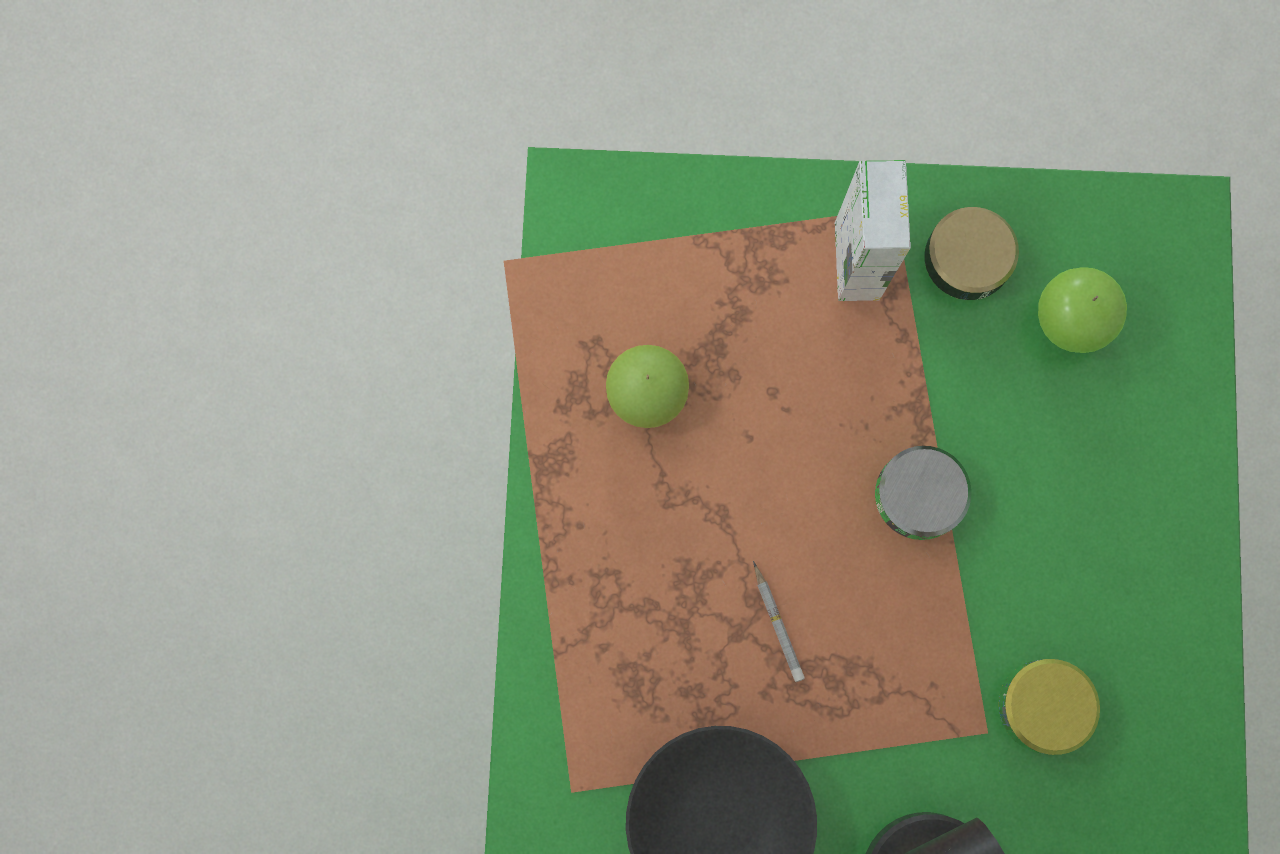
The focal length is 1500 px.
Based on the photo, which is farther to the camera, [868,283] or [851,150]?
[851,150]

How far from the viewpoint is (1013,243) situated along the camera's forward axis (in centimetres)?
142.6

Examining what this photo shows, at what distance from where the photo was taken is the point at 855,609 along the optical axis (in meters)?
1.396

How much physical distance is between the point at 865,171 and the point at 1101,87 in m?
1.202

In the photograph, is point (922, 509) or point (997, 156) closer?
point (922, 509)

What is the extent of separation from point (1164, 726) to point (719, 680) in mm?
411

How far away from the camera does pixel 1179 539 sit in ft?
4.626

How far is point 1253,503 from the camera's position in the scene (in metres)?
2.214

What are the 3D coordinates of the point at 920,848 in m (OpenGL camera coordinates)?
(0.234, -0.352, -1.254)

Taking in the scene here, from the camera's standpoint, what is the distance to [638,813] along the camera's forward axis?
1335mm

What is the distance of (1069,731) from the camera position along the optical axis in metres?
1.344

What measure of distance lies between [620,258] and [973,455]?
0.387 meters

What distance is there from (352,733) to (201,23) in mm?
1124

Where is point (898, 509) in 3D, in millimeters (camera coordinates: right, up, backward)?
(237, -76, -1378)

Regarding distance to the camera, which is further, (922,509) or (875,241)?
(922,509)

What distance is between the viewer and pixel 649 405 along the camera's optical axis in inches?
53.74

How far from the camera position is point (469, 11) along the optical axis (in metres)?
2.355
